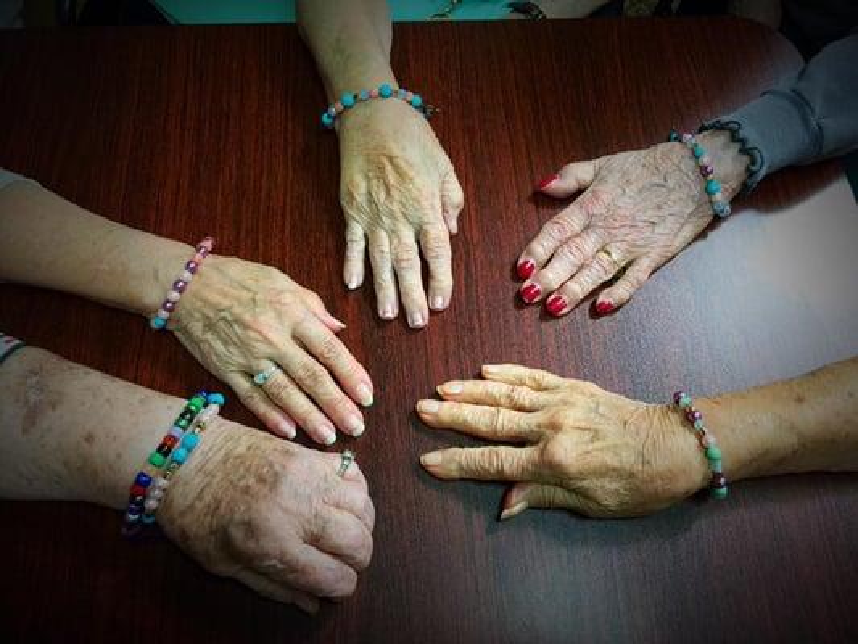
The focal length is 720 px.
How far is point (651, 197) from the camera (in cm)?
41.9
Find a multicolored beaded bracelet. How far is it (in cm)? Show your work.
Position in the image: (158, 462)
Edge pixels: (123, 533), (200, 392)
Apparent size = √((200 - 123)² + (533 - 392)²) = 161 px
Actual size ≈ 7.6 cm
Depth = focal length · actual size / apparent size = 720 · 7.6 / 161 = 34.0 cm
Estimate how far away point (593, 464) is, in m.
0.344
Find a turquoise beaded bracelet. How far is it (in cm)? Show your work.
Position in the image: (372, 95)
Edge pixels: (322, 113), (437, 108)
Apparent size = √((437 - 322)² + (113 - 108)²) = 115 px
Actual size ≈ 6.9 cm
Depth = focal length · actual size / apparent size = 720 · 6.9 / 115 = 43.2 cm
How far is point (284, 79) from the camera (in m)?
0.462
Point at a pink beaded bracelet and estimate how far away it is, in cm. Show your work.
Position in the image: (181, 284)
Edge pixels: (153, 327), (211, 237)
Apparent size = √((211 - 153)² + (327 - 237)²) = 107 px
Actual size ≈ 5.7 cm
Depth = focal length · actual size / apparent size = 720 · 5.7 / 107 = 38.4 cm
